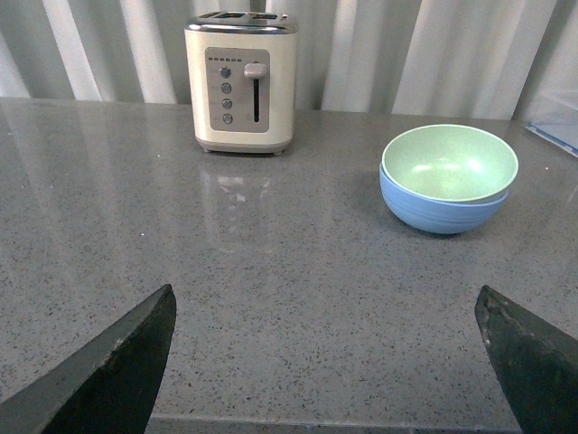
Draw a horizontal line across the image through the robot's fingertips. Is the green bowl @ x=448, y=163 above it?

yes

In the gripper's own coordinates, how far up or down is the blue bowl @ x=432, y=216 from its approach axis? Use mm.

down: 103

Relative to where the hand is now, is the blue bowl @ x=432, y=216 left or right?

right

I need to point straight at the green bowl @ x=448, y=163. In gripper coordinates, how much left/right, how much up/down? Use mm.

right: 185 / down: 86

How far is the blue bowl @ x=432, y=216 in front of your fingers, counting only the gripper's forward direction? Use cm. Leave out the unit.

23.2

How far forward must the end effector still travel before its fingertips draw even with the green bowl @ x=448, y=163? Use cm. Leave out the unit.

33.4

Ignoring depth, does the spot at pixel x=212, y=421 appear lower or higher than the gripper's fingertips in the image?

lower

